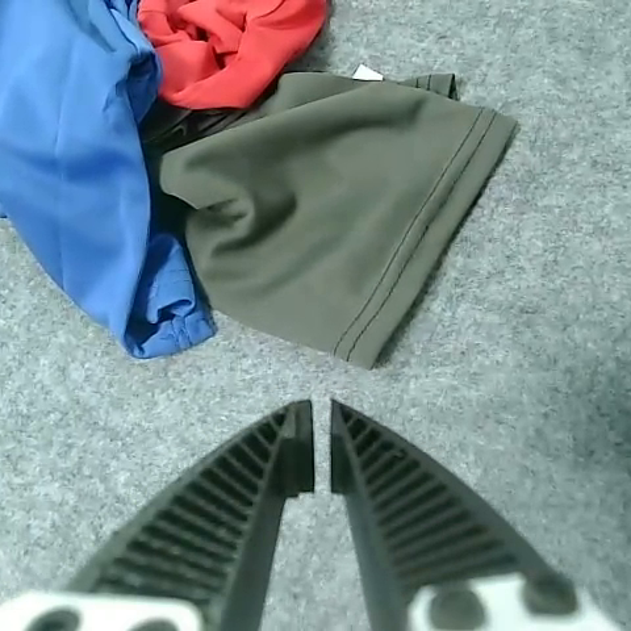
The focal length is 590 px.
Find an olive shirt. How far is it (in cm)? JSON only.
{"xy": [322, 224], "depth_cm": 29.3}
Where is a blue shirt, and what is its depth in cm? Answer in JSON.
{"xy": [46, 146], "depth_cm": 27.7}
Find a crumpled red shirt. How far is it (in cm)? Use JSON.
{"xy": [230, 45], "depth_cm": 30.3}
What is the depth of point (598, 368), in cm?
25.6
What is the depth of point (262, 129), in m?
0.283
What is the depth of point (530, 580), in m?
0.080
